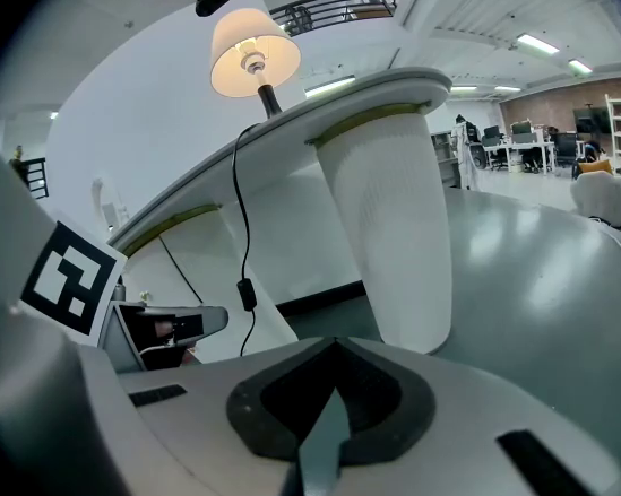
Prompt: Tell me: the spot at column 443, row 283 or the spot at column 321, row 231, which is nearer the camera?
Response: the spot at column 443, row 283

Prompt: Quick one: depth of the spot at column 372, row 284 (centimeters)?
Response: 43 centimetres

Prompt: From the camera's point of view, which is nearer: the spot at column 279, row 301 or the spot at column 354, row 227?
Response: the spot at column 354, row 227

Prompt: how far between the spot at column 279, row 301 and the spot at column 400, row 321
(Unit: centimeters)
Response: 76 centimetres

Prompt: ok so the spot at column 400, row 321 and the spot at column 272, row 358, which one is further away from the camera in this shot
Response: the spot at column 400, row 321

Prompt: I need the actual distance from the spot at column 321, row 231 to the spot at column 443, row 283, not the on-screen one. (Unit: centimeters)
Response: 59 centimetres

